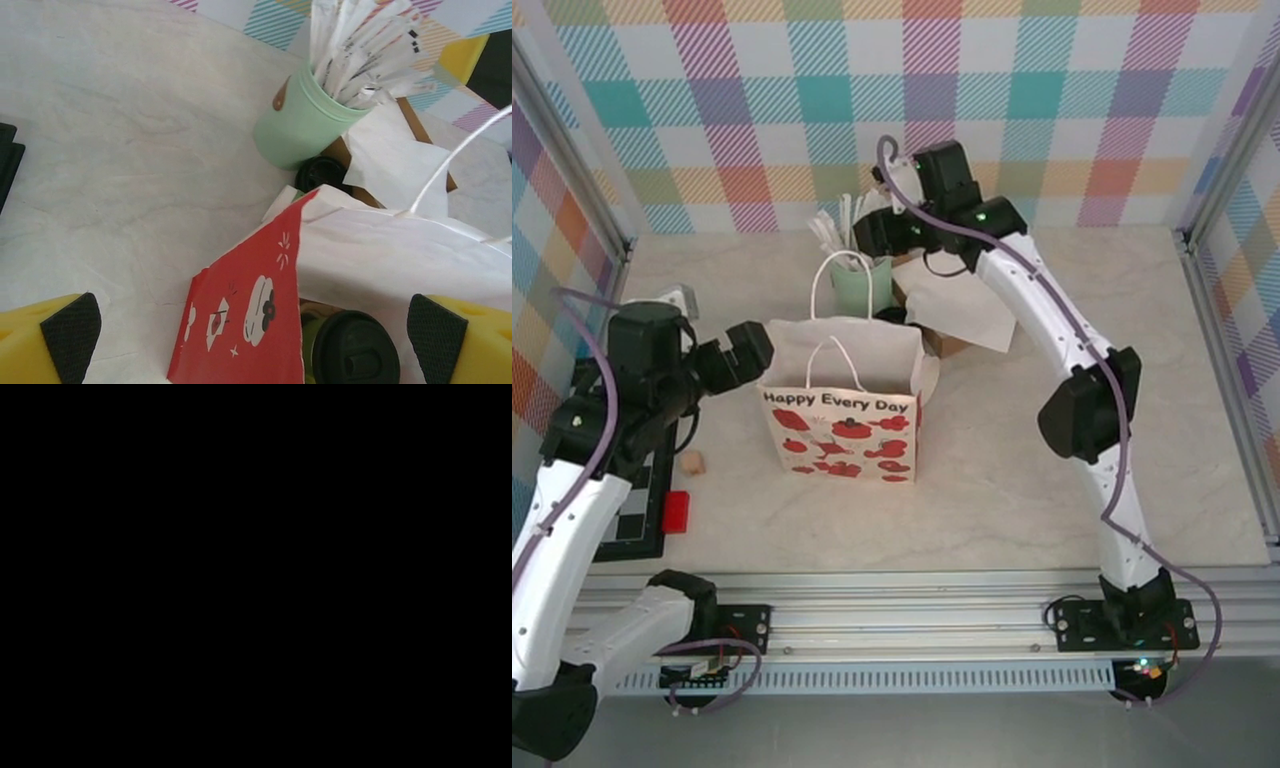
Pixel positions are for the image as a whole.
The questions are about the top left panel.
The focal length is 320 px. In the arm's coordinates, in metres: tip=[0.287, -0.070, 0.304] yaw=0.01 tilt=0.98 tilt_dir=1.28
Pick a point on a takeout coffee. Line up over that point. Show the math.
Takeout coffee: pixel (356, 355)
Going straight down, the gripper lands at: (142, 338)
Error right in the picture: about 0.173 m
Error up in the picture: about -0.016 m
Picture right, in the arm's axes = (cos(yaw), sin(yaw)) = (cos(0.01), sin(0.01)) = (1.000, 0.010)
Picture up, in the arm's axes = (-sin(yaw), cos(yaw)) = (-0.010, 1.000)
Move = error right * picture right + error up * picture up = 0.173 * (1.000, 0.010) + (-0.016) * (-0.010, 1.000) = (0.173, -0.014) m
New position = tip + move = (0.287, -0.070) + (0.173, -0.014) = (0.460, -0.084) m
Distance to move = sqrt(0.173^2 + (-0.014)^2) = 0.174 m
Lined up before moving (within 0.02 m)? 0.174 >= 0.02, so no
